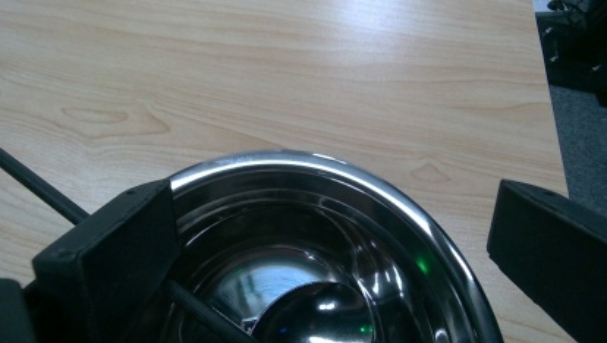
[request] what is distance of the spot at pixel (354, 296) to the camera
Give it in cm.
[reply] around 13.1 cm
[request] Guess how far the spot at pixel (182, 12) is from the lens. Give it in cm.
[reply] around 21.4 cm
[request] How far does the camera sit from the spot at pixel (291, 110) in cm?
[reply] around 18.7 cm
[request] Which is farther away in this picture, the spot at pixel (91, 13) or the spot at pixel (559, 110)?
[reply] the spot at pixel (559, 110)
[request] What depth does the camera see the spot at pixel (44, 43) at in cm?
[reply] around 19.5 cm
